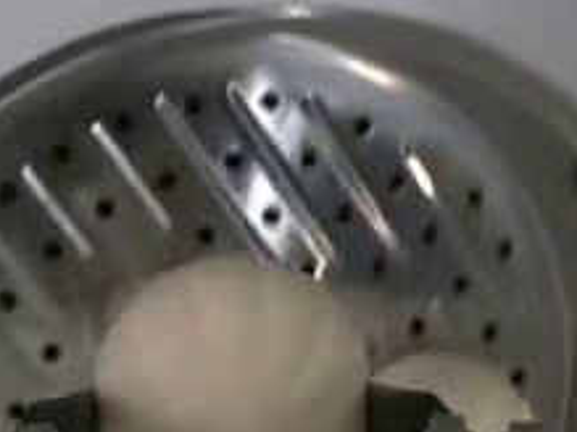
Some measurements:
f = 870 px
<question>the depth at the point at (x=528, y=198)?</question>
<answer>33.1 centimetres</answer>
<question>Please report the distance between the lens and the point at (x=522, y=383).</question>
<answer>35.1 centimetres</answer>
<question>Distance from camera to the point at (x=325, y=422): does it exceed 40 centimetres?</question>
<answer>No</answer>
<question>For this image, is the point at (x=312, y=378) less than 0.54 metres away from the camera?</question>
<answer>Yes</answer>
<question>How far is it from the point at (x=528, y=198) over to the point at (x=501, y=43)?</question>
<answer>18.8 centimetres</answer>
